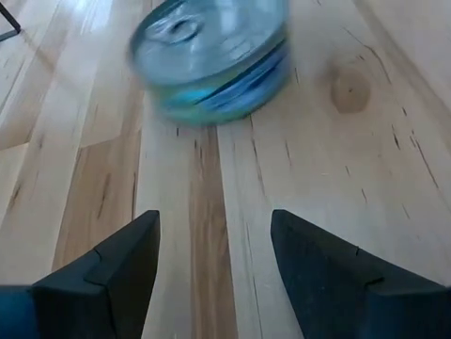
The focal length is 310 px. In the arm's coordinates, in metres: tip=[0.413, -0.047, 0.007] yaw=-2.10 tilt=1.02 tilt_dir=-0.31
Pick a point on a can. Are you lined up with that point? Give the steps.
Can: pixel (209, 53)
Where the gripper would land if lowered straight down: (231, 244)
Error right in the image ≈ 0.006 m (as if seen from straight overhead; perspective puts the point's pixel left of the landing spot)
Error up in the image ≈ 0.080 m
Image right, in the arm's axes = (cos(yaw), sin(yaw)) = (cos(-2.10), sin(-2.10)) = (-0.505, -0.863)
Image up, in the arm's axes = (-sin(yaw), cos(yaw)) = (0.863, -0.505)
Move = error right * image right + error up * image up = 0.006 * (-0.505, -0.863) + 0.080 * (0.863, -0.505) = (0.066, -0.046) m
Target = tip + move = (0.413, -0.047) + (0.066, -0.046) = (0.479, -0.093) m
Length of the move = sqrt(0.066^2 + (-0.046)^2) = 0.080 m
Lined up (within 0.02 m)? 0.080 >= 0.02, so no
